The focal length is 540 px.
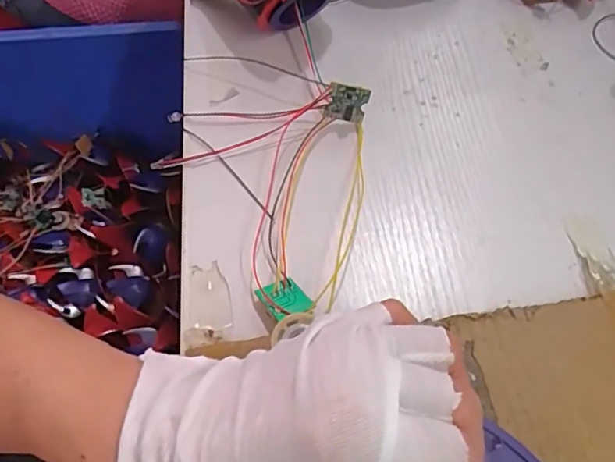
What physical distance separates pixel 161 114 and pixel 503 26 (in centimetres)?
42.9

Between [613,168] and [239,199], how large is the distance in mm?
224

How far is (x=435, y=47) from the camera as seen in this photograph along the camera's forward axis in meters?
0.38

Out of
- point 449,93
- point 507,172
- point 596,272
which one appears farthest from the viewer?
point 449,93

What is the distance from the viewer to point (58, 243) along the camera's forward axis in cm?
64.5

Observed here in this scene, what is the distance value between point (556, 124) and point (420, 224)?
120mm

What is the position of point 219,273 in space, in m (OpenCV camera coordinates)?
(-0.047, 0.023, 0.288)

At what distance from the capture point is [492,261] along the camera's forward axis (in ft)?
0.94

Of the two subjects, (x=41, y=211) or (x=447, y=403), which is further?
(x=41, y=211)

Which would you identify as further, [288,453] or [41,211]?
[41,211]

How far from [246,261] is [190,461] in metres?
0.13

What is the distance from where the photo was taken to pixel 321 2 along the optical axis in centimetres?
37.3

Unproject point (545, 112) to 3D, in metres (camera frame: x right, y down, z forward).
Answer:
(0.152, -0.075, 0.344)

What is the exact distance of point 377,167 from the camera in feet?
1.05

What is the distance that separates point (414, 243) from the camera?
29.2 cm

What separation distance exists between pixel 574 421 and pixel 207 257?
0.630ft

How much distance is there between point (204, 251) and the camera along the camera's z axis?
29.1 cm

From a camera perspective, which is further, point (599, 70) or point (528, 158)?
point (599, 70)

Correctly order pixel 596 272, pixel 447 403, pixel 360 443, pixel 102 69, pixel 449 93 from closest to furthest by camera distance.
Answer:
pixel 360 443 → pixel 447 403 → pixel 596 272 → pixel 449 93 → pixel 102 69

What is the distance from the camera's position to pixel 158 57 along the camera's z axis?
61.8 cm

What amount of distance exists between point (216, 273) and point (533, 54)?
0.862 feet

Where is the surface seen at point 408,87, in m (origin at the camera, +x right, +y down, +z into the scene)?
(0.067, -0.095, 0.355)

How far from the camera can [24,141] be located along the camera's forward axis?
706 mm
